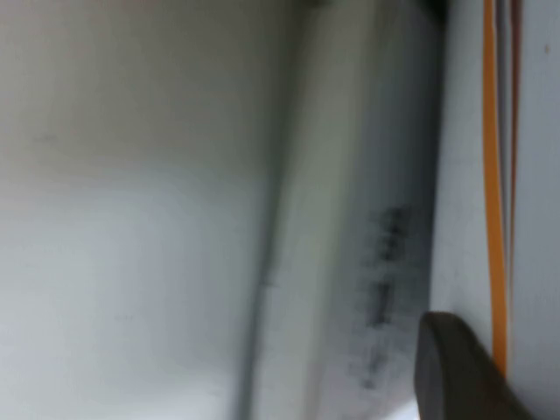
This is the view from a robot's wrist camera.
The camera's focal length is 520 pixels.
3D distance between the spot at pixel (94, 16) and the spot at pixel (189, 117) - 33 millimetres
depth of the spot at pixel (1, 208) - 100 millimetres
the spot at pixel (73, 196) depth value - 111 millimetres
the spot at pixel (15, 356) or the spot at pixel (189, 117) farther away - the spot at pixel (189, 117)
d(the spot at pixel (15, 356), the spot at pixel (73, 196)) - 34 millimetres
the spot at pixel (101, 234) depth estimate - 119 millimetres
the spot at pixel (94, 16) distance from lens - 108 millimetres
